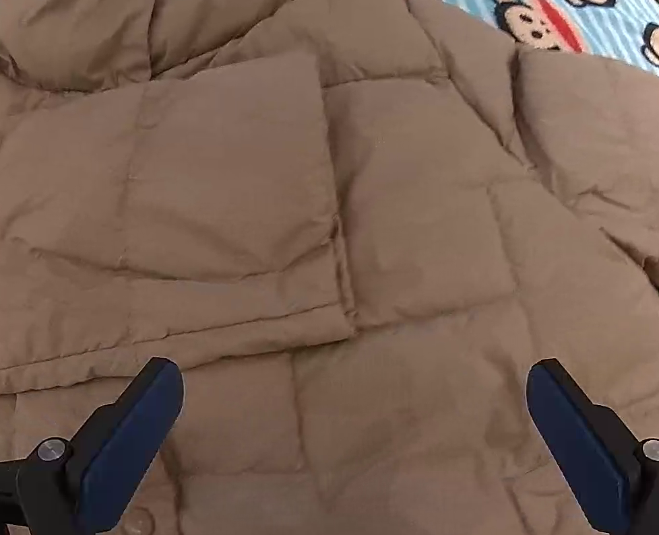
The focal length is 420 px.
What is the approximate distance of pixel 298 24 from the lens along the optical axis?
199 millimetres

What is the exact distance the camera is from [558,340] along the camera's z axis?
16.0cm

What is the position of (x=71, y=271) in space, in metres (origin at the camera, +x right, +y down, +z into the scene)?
(-0.116, 0.003, 0.162)

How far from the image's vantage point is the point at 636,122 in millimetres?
200

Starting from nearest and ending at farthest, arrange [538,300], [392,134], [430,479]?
[430,479] < [538,300] < [392,134]

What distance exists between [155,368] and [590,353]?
173mm

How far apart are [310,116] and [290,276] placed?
0.239 feet

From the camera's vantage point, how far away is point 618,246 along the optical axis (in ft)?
0.583

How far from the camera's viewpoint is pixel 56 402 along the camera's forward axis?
0.154 m

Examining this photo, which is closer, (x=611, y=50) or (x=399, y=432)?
(x=399, y=432)

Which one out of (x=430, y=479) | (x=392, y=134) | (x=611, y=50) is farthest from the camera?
(x=611, y=50)

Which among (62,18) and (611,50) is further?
(611,50)

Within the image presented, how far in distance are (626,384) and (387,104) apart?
184mm

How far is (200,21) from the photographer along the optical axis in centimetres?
19.4

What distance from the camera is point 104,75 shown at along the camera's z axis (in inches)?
7.76

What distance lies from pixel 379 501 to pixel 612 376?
119mm

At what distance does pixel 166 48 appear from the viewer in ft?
0.651

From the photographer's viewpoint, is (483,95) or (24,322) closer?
(24,322)

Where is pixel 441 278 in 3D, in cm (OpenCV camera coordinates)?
(4.7, 0.5, 17.3)

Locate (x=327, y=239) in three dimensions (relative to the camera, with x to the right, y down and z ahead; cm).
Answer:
(-0.1, -1.2, 18.0)

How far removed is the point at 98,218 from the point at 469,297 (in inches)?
6.57

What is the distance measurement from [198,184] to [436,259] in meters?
0.109

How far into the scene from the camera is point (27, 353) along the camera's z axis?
14.9cm
